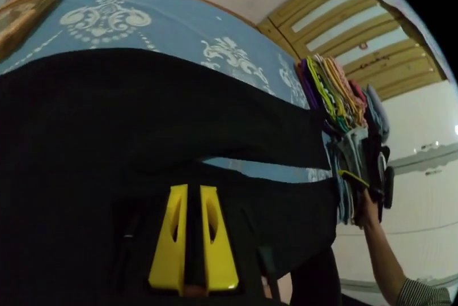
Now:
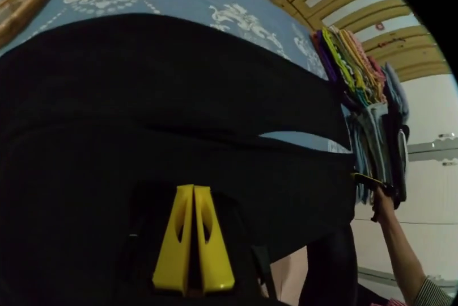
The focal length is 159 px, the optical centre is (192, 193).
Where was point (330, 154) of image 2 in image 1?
[310, 184]
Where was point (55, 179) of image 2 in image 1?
[54, 229]
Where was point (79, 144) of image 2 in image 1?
[76, 197]
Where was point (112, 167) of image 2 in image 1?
[109, 220]
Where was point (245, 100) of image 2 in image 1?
[232, 144]
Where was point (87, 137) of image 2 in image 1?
[83, 191]
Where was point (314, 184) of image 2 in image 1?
[295, 216]
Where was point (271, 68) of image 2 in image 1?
[257, 106]
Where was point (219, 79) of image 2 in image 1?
[208, 125]
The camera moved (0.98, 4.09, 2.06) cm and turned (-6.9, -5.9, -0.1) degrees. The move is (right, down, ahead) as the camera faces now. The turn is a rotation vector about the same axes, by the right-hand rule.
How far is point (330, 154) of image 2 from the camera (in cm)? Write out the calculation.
In image 1: (310, 184)
Lens distortion: too large to triangulate
Estimated depth ≈ 36.3 cm
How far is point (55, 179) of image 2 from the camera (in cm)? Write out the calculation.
In image 1: (54, 229)
Lens distortion: too large to triangulate
Estimated depth ≈ 14.5 cm
